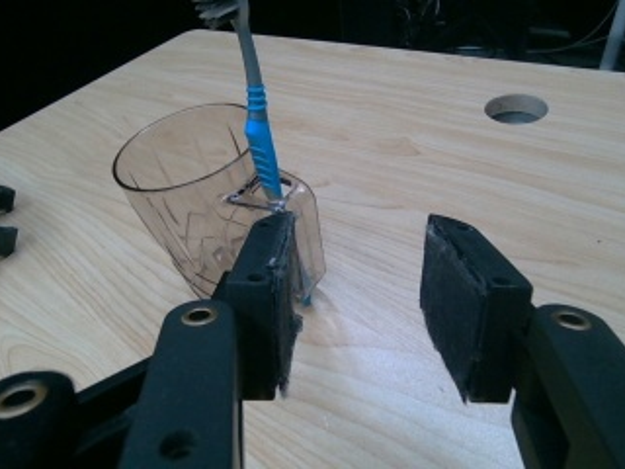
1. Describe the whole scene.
A robot gripper with two black fingers is open above a light wood-grain table. In front of it is a translucent, brownish cup with a blue and grey toothbrush standing in a holder on its side. The table has a round hole in its surface, and the background is dark.
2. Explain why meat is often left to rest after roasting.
Resting helps the meat hold on to more of its juices when it is cut.
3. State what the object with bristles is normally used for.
It is normally used for cleaning teeth.
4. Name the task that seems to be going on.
Handling a toothbrush and its cup.
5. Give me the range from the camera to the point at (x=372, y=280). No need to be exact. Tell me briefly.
Somewhere near 26 centimetres.
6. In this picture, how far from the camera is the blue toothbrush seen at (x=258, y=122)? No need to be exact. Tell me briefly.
Its depth is about 18 centimetres.
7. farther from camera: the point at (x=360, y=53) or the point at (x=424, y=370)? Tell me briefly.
Probably the point at (x=360, y=53).
